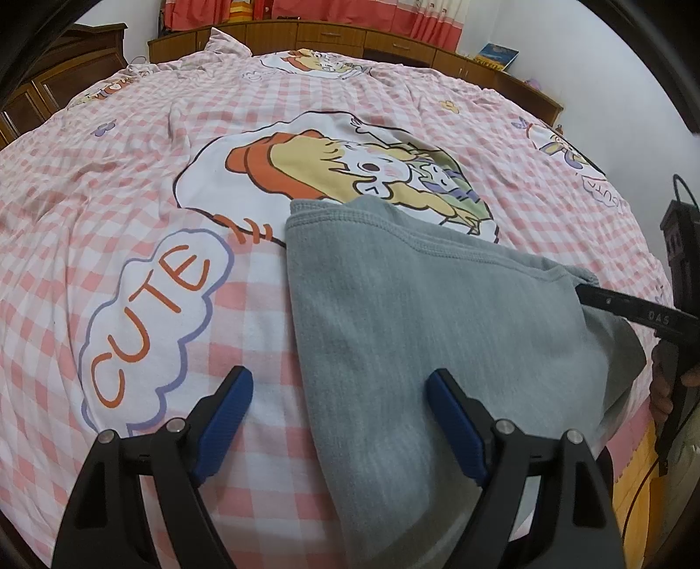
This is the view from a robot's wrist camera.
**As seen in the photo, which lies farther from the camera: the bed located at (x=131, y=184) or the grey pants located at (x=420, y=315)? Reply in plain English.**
The bed lies farther out.

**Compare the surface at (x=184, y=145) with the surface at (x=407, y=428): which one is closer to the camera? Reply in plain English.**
Looks like the surface at (x=407, y=428).

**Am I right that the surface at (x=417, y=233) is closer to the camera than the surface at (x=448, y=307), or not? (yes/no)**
no

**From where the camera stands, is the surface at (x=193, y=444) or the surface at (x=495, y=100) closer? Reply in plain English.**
The nearer one is the surface at (x=193, y=444).

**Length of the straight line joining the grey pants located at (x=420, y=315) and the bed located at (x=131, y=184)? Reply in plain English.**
It's about 30.5 cm.

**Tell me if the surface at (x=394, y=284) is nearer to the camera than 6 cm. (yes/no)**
no

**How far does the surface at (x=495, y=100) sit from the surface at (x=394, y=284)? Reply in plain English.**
Straight line: 82.9 cm.

